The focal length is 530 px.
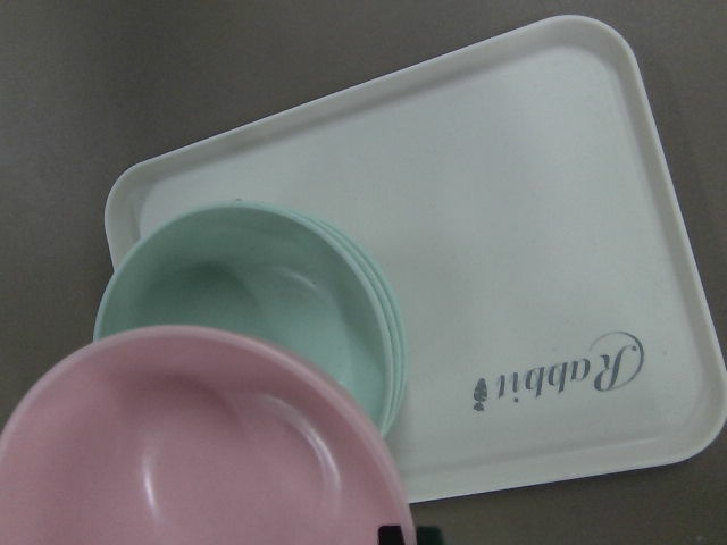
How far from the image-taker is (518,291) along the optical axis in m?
0.272

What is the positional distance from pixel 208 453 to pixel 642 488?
20.9 cm

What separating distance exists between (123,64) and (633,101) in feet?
0.982

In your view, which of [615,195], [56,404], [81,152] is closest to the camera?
[56,404]

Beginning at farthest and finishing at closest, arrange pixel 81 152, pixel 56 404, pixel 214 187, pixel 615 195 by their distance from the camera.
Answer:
pixel 81 152, pixel 214 187, pixel 615 195, pixel 56 404

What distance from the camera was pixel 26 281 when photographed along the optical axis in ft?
1.157

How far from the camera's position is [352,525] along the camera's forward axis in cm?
17.9

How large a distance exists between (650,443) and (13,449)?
0.886 ft

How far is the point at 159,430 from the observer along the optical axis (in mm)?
191

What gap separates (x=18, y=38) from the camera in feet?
1.163

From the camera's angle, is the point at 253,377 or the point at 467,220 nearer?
the point at 253,377

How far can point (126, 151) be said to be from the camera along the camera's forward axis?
0.333 metres

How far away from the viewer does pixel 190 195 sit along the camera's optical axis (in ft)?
1.050

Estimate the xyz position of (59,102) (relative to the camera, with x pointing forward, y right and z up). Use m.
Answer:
(0.346, -0.202, 0.111)

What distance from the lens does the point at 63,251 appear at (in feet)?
1.133

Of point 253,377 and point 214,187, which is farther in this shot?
point 214,187

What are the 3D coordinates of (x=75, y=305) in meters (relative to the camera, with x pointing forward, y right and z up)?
(0.343, -0.189, -0.023)

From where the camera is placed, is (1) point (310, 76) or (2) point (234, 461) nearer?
(2) point (234, 461)

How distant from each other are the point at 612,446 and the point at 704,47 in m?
0.200

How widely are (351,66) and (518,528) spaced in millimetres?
266

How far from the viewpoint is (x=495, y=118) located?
27.5cm

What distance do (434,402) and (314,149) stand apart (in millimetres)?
156

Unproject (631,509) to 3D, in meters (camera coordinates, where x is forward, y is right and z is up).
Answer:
(0.260, 0.132, -0.119)
